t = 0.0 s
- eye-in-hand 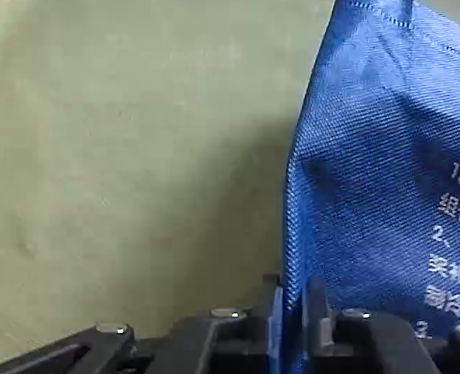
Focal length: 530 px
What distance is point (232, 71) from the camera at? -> around 29 centimeters
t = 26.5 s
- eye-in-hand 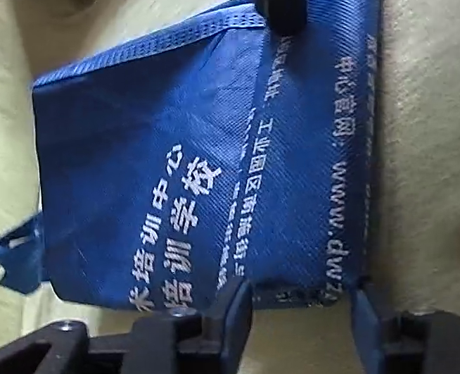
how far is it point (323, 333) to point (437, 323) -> around 12 centimeters
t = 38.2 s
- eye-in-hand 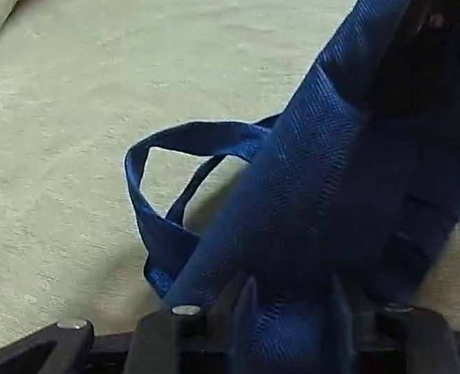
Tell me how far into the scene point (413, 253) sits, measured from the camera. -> around 19 centimeters
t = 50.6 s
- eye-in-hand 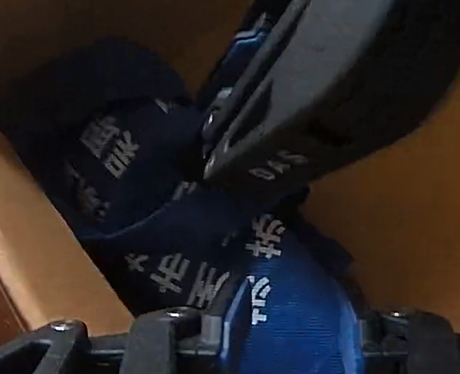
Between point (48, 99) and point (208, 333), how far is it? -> around 15 centimeters
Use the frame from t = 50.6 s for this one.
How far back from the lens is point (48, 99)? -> around 22 centimeters
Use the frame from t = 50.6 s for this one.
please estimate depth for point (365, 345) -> around 10 centimeters
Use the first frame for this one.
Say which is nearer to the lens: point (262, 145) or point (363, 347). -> point (363, 347)
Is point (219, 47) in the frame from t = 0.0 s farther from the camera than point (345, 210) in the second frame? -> yes
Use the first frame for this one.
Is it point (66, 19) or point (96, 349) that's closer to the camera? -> point (96, 349)
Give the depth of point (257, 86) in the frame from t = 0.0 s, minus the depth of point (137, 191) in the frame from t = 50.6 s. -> 7 centimeters
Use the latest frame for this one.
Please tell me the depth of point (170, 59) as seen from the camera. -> around 28 centimeters
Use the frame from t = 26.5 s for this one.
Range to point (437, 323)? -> around 10 centimeters
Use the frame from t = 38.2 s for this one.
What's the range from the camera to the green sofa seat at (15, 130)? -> around 38 centimeters
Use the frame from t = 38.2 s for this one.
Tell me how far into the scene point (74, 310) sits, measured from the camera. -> around 26 centimeters
